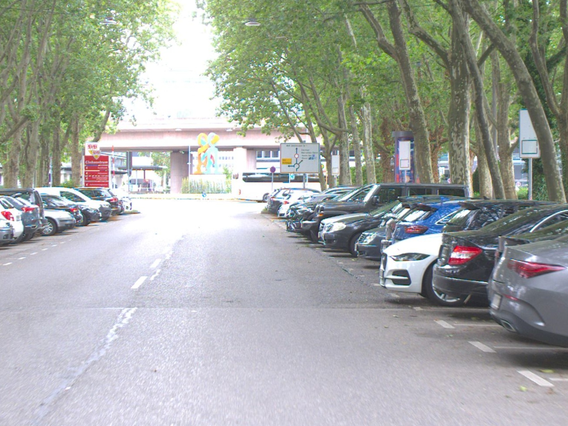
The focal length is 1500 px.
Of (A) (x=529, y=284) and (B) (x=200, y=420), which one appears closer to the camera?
(B) (x=200, y=420)

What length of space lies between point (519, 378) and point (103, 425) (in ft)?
13.6

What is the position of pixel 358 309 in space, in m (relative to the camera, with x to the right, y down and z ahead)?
(0.97, 1.25, 19.72)

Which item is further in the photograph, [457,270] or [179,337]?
[457,270]

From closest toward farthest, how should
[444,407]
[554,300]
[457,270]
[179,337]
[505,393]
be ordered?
[444,407]
[505,393]
[554,300]
[179,337]
[457,270]

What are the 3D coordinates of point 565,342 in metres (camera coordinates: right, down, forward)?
(2.38, 1.09, 12.80)

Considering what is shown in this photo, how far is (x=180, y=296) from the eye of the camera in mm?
21780

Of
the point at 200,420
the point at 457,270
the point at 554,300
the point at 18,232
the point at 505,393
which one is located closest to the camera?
the point at 200,420

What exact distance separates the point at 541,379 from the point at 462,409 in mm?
1860

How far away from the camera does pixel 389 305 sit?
66.1ft

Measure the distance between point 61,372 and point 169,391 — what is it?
5.38 feet

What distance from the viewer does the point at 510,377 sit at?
12.5m

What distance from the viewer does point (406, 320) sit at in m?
18.0

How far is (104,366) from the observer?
1293cm

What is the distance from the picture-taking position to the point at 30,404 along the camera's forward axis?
35.0ft

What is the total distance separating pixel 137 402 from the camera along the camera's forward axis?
10.7 metres

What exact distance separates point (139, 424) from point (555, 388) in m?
3.76

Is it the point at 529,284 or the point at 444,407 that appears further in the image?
the point at 529,284

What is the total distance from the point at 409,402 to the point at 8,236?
2867 cm

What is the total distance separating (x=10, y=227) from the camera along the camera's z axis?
132ft

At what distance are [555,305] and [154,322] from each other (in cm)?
604

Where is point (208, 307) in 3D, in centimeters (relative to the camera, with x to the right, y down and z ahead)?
(-99, 123, 1966)

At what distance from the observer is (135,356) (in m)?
13.8
